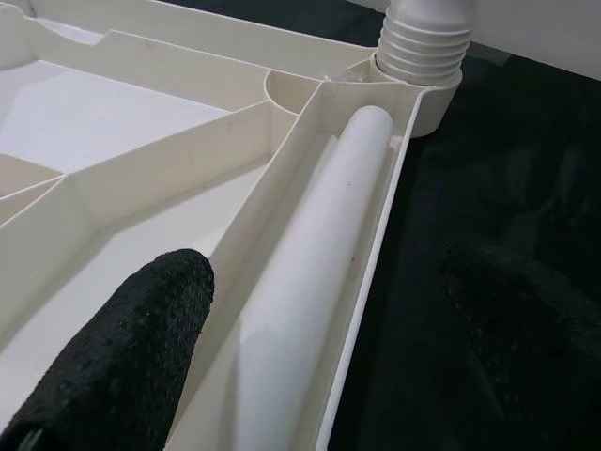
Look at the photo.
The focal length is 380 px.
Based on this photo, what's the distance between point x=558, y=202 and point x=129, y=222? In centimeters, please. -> 22.6 centimeters
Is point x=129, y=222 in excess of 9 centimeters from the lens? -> yes
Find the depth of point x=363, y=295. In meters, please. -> 0.121 meters
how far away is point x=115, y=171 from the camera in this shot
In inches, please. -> 6.4 inches
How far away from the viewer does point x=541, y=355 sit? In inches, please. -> 2.6 inches
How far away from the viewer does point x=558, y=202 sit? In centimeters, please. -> 21.3 centimeters
